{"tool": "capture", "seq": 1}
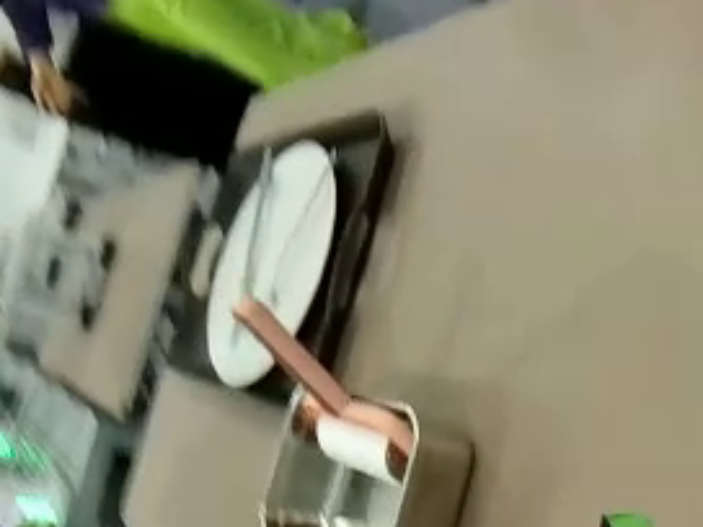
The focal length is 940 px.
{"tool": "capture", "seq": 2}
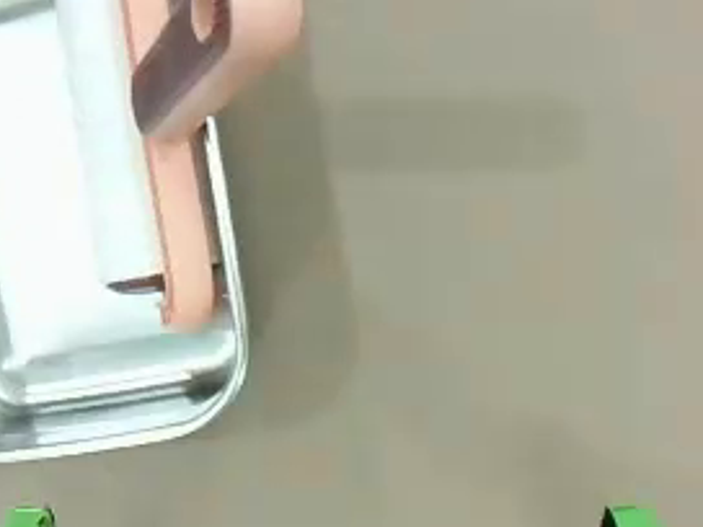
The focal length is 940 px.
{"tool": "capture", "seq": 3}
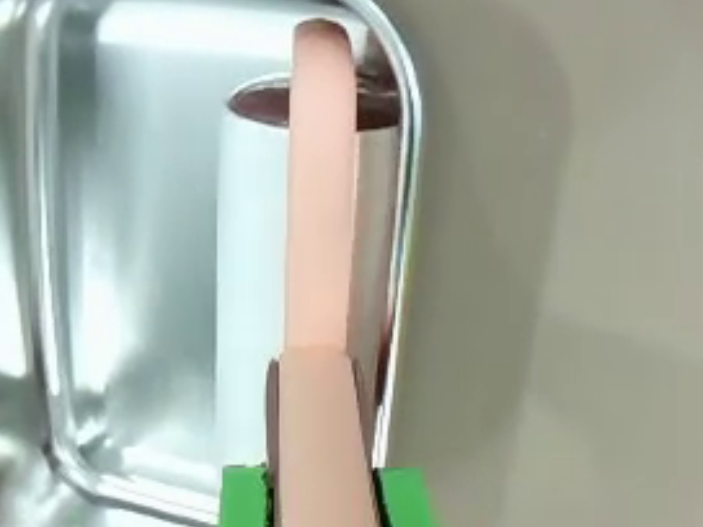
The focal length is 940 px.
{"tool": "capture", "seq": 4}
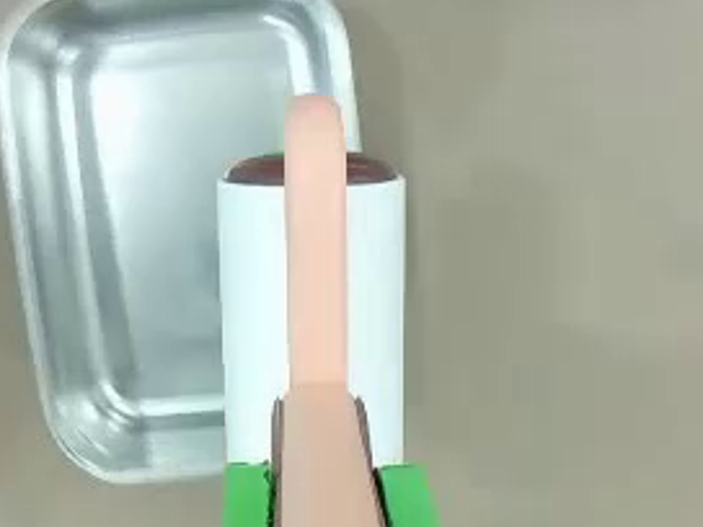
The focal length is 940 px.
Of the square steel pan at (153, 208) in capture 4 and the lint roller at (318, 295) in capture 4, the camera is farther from the square steel pan.
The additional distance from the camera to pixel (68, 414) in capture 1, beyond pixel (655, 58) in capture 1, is 1.7 m.
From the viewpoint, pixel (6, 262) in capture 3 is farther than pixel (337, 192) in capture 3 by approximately 0.1 m.
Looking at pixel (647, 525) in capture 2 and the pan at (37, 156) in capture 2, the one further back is the pan at (37, 156) in capture 2.
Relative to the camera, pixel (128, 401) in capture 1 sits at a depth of 2.0 m.
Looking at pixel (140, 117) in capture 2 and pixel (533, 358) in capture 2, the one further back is pixel (533, 358) in capture 2.
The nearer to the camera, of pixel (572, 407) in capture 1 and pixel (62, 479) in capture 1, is pixel (572, 407) in capture 1.
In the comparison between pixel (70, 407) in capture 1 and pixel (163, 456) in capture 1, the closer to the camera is pixel (163, 456) in capture 1.
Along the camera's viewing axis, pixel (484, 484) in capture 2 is 0.3 m out.
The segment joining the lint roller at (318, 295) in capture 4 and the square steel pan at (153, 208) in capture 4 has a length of 0.2 m.
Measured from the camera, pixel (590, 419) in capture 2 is 0.3 m away.
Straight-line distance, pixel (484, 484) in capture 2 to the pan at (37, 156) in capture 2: 0.2 m.
